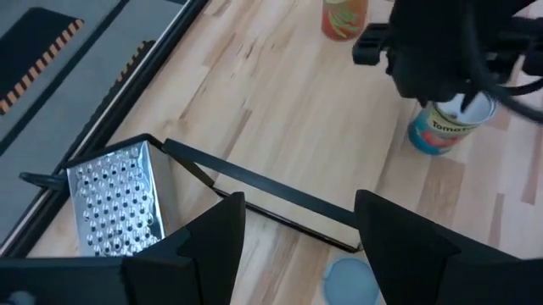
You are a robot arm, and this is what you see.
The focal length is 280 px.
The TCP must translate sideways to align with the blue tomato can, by 0.19 m to the right.
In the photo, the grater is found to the left of the gripper.
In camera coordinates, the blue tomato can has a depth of 0.33 m.
